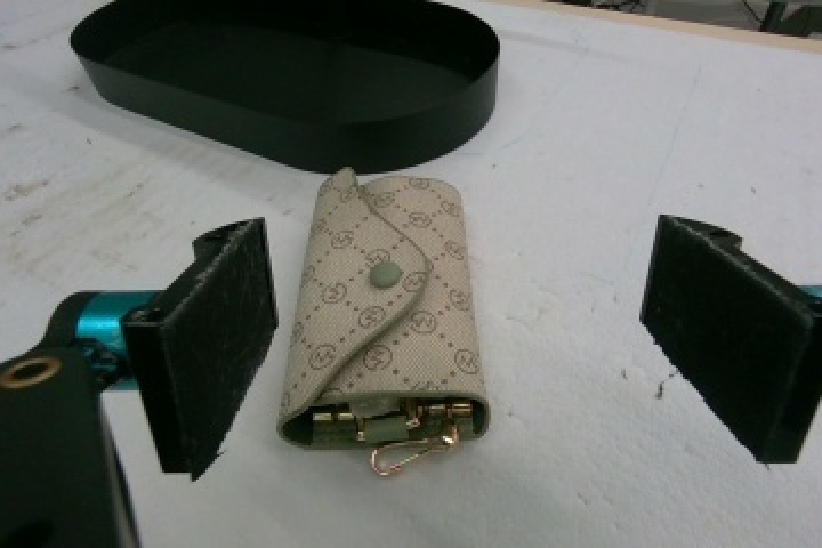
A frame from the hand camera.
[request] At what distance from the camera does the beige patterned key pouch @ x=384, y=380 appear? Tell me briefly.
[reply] Measured from the camera, the beige patterned key pouch @ x=384, y=380 is 141 millimetres away.
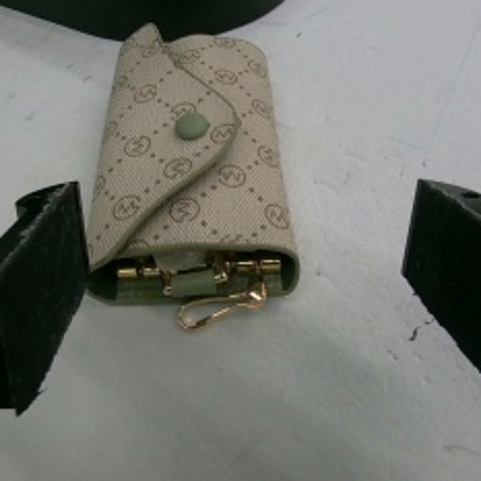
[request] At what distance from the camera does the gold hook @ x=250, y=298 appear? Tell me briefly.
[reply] Measured from the camera, the gold hook @ x=250, y=298 is 132 millimetres away.
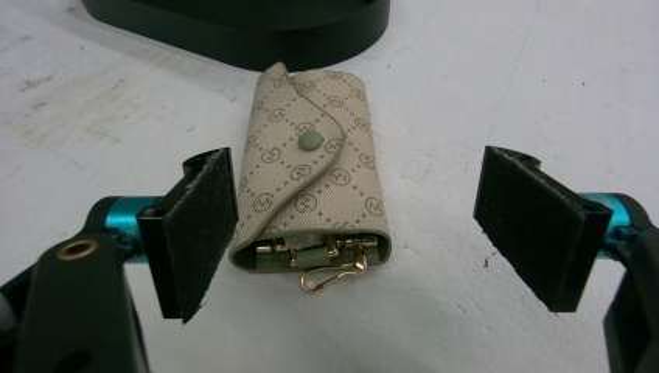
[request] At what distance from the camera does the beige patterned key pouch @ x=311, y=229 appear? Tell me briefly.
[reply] Measured from the camera, the beige patterned key pouch @ x=311, y=229 is 123 millimetres away.
